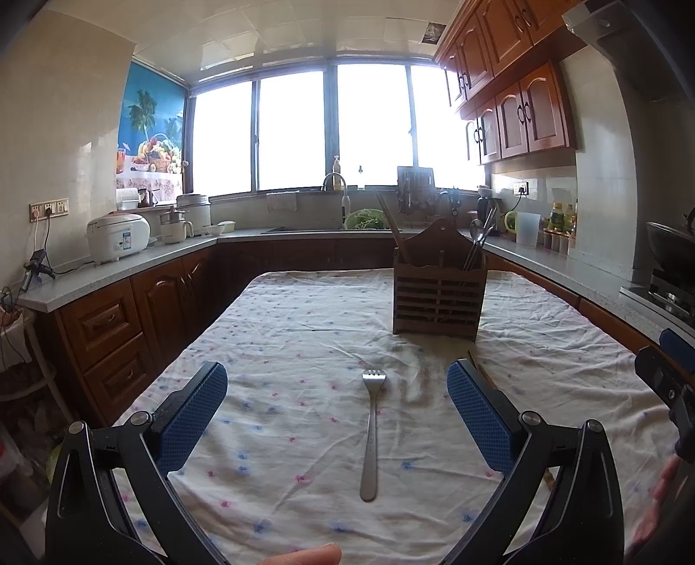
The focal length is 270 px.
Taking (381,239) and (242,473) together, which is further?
(381,239)

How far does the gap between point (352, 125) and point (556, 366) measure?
216.2 centimetres

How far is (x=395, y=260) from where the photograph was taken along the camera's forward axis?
39.7cm

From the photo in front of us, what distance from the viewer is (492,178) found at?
1.84 metres

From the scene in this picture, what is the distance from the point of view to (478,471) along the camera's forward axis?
16.3 cm

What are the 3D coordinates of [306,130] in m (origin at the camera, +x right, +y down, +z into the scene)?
(-0.234, -1.282, 1.957)

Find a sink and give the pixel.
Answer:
(297, 230)

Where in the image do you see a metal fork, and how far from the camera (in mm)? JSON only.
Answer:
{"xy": [372, 430], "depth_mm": 231}

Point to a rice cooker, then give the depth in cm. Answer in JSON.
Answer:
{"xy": [117, 237], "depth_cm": 91.3}

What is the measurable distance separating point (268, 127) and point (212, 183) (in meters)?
0.70

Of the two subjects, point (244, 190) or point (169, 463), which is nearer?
point (169, 463)

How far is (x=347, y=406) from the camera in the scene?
26.6 cm

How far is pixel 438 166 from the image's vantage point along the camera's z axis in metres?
1.91

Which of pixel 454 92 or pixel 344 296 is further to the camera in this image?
pixel 454 92

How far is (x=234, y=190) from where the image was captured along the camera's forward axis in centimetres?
212.8

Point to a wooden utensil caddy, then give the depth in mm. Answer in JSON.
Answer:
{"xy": [439, 296], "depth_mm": 388}

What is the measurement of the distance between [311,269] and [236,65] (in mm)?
2019

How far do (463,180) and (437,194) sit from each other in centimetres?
51.1

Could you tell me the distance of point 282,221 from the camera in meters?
1.96

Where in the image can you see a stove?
(669, 296)

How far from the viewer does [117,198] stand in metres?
1.19

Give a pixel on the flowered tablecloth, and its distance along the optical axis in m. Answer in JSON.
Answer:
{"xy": [303, 330], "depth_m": 0.448}

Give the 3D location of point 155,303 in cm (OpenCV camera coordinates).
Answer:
(-76.4, 7.7, 96.1)
